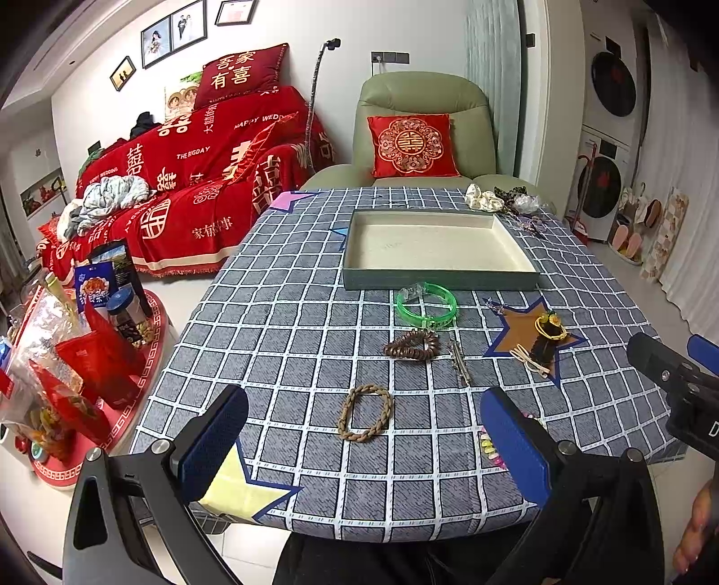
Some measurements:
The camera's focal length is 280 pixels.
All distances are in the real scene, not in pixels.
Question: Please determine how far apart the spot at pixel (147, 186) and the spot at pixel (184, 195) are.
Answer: About 0.689 meters apart.

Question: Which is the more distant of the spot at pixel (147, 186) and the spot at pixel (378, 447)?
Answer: The farther one is the spot at pixel (147, 186).

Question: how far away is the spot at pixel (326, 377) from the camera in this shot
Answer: Approximately 0.279 meters.

